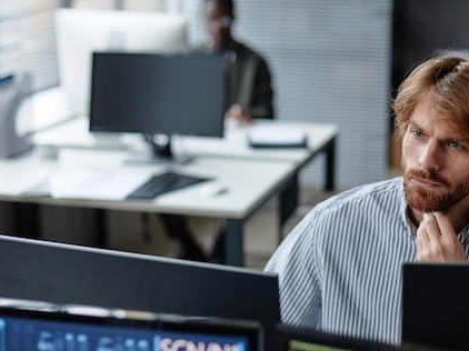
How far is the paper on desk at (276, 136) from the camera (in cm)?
409.8
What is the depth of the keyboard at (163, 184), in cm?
356.6
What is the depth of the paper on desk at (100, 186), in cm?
355.9
